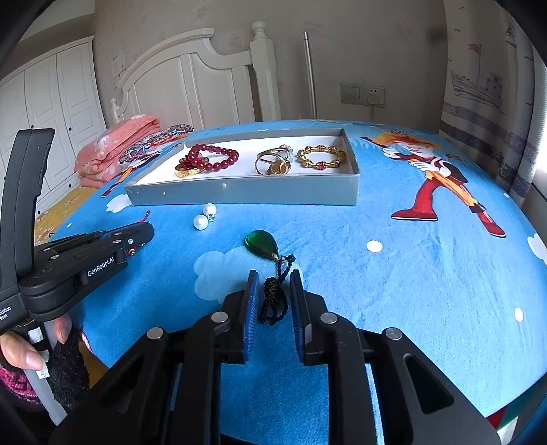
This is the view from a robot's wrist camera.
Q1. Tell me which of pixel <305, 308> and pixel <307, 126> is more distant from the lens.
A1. Pixel <307, 126>.

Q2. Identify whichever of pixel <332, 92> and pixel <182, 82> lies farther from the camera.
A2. Pixel <182, 82>.

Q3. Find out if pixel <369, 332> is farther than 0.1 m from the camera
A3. Nope.

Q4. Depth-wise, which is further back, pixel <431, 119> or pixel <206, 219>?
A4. Pixel <431, 119>.

